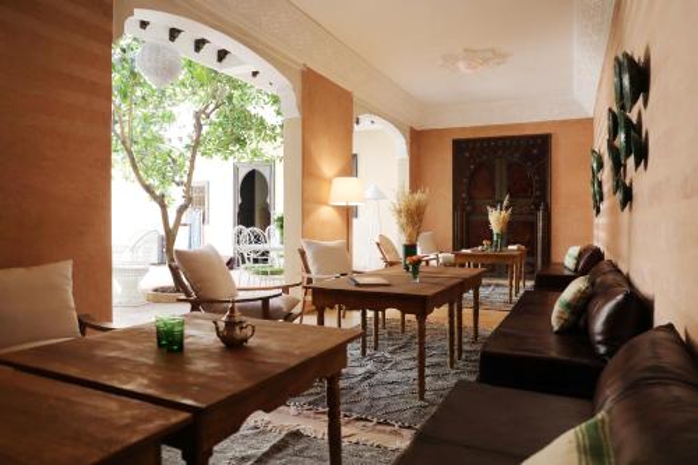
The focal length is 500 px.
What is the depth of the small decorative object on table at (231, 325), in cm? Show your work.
Edges: (223, 316), (246, 343)
Actual span ≈ 13.0 cm
Span in the image = √((246 - 223)² + (343 - 316)²) = 35 px
Depth = focal length · actual span / span in the image = 500 · 13.0 / 35 = 185.7 cm
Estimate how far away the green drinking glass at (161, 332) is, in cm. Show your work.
Edges: (161, 316), (162, 349)
Actual span ≈ 11.6 cm
Span in the image = √((162 - 161)² + (349 - 316)²) = 33 px
Depth = focal length · actual span / span in the image = 500 · 11.6 / 33 = 175.8 cm
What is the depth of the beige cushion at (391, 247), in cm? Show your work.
Edges: (381, 234), (395, 261)
Actual span ≈ 37.7 cm
Span in the image = √((395 - 381)² + (261 - 234)²) = 30 px
Depth = focal length · actual span / span in the image = 500 · 37.7 / 30 = 628.3 cm
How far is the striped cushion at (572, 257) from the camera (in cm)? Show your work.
Edges: (575, 245), (569, 270)
Actual span ≈ 29.9 cm
Span in the image = √((575 - 569)² + (270 - 245)²) = 26 px
Depth = focal length · actual span / span in the image = 500 · 29.9 / 26 = 575.0 cm
